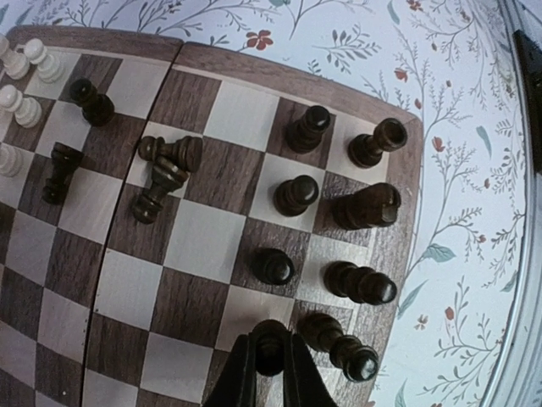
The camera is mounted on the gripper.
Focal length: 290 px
Operator: Depth check: is point (497, 338) in front of point (99, 164) from the camera's point of view? Reply YES or NO.
Robot: NO
Operator: What's the depth to point (163, 244)? Roughly is fine.
Robot: The range from the camera to point (163, 244) is 0.12 m.
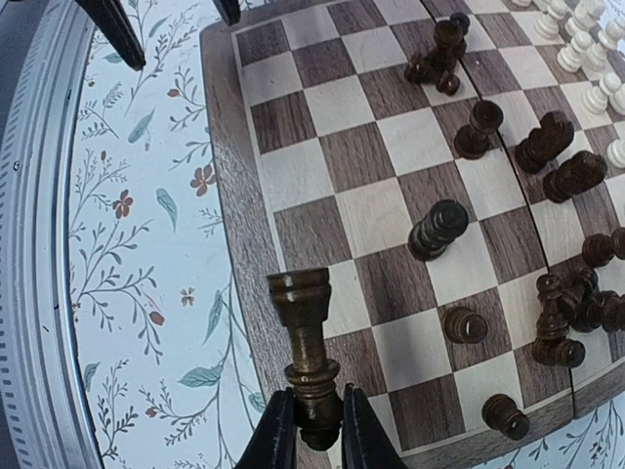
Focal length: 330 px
Operator: Depth check: is point (33, 314) in front of point (351, 268) from the camera's point of view? Reply YES or NO.
Robot: NO
Operator: What's the depth to point (529, 65)? Roughly is fine.
Robot: The range from the camera to point (529, 65) is 0.15 m.
